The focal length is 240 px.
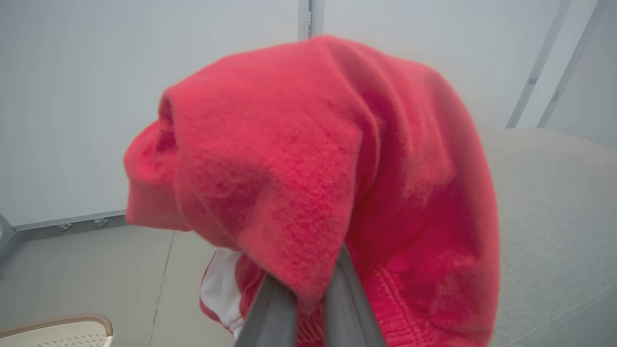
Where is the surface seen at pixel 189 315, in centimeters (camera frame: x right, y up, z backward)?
(-29.6, -30.4, -57.9)

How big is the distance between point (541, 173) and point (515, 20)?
2.760 feet

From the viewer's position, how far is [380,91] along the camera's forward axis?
73mm

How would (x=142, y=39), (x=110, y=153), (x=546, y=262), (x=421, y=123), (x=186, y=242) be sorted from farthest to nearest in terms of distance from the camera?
(x=186, y=242)
(x=110, y=153)
(x=142, y=39)
(x=546, y=262)
(x=421, y=123)

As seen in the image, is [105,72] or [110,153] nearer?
[105,72]

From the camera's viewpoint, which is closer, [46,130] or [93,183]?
[46,130]

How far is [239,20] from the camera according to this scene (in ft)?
2.02

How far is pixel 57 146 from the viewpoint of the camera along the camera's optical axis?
2.028 feet

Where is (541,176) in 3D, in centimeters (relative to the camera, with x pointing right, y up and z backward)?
(45.3, 3.3, -44.7)

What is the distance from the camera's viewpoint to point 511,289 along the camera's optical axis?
25.1 centimetres

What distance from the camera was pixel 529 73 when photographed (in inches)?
41.68

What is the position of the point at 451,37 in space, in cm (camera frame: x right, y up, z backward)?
(51.8, 56.5, -83.6)

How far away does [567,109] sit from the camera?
0.99 meters

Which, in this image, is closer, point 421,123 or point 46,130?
point 421,123

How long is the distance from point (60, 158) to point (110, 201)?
0.17 meters

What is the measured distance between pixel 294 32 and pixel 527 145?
0.69m

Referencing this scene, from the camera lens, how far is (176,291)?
0.63 metres

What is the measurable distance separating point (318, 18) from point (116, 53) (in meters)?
0.54

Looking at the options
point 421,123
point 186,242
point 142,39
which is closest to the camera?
point 421,123

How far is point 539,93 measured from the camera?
105.6 cm

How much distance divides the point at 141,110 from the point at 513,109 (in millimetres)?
1589

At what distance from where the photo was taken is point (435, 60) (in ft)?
2.84

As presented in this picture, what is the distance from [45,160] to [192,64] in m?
0.49
